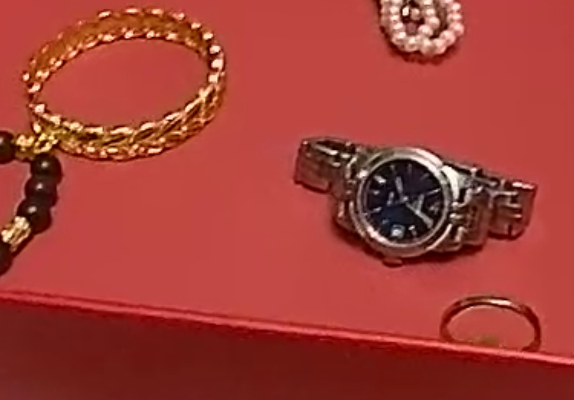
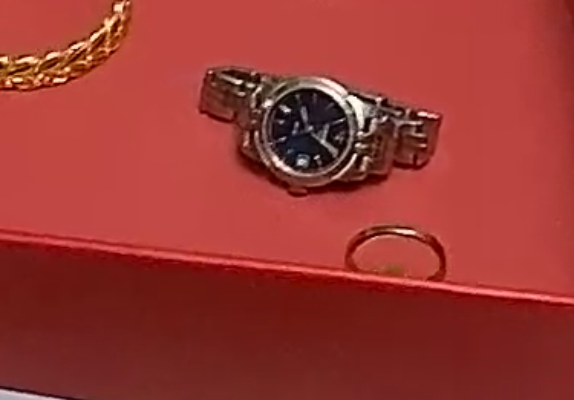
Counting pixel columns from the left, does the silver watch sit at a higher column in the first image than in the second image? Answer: Yes.
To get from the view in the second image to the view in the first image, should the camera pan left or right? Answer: Left.
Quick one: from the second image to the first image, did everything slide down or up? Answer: Down.
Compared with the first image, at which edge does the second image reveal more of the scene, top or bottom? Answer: Bottom.
